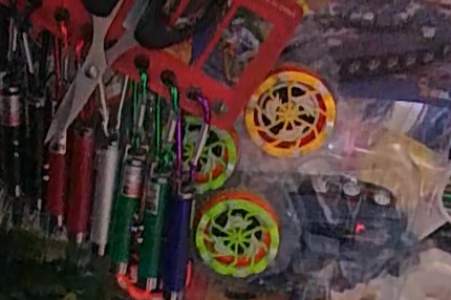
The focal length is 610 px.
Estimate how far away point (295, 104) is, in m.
0.285
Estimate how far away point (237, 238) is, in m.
0.309
